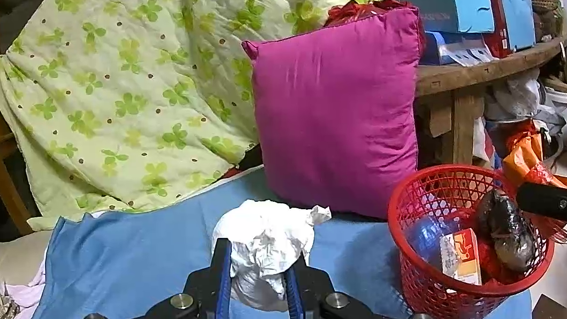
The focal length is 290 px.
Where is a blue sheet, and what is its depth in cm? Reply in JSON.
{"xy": [141, 272], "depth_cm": 57.9}
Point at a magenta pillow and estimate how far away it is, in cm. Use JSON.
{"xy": [336, 113], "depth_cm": 45.5}
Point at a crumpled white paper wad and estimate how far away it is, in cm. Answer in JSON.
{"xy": [266, 244], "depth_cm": 12.2}
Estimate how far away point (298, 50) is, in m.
0.500
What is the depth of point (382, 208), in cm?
47.9
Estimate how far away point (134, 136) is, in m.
1.019
